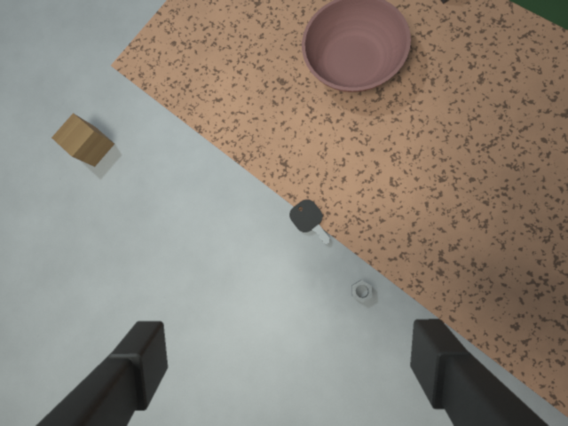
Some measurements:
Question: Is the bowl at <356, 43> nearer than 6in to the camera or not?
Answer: No

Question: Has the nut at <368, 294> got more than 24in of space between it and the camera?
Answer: No

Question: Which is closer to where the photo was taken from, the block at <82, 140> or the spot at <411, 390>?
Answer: spot at <411, 390>

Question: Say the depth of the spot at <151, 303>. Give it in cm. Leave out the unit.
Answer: 31

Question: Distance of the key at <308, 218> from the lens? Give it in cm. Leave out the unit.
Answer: 30

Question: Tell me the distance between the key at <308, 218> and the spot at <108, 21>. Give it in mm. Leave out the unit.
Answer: 318

